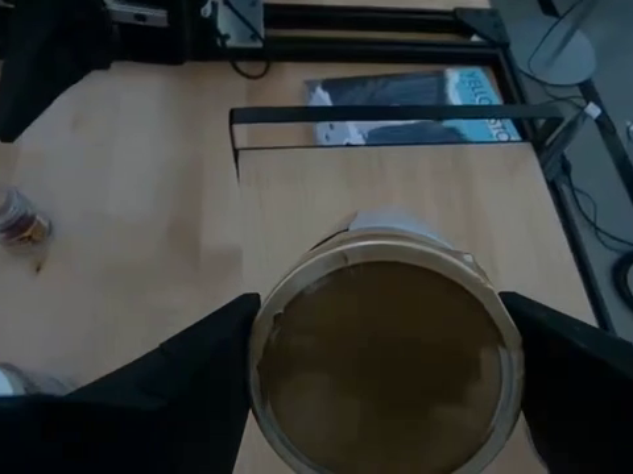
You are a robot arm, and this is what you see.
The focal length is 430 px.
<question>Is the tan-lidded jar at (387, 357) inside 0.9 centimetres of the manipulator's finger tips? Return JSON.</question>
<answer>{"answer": false}</answer>
